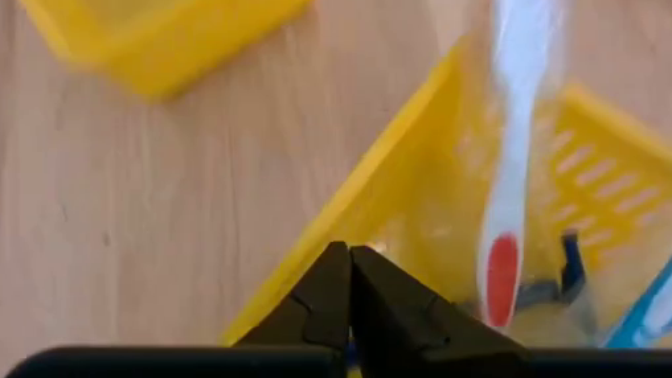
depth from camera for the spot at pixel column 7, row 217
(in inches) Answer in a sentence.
In camera coordinates, the spot at pixel column 7, row 217 has a depth of 6.2 in.
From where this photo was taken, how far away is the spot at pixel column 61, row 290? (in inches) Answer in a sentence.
In this image, the depth of the spot at pixel column 61, row 290 is roughly 5.9 in.
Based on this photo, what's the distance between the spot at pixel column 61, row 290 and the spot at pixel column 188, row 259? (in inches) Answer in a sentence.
The distance of the spot at pixel column 61, row 290 from the spot at pixel column 188, row 259 is about 1.9 in.
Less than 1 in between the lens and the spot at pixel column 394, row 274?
no
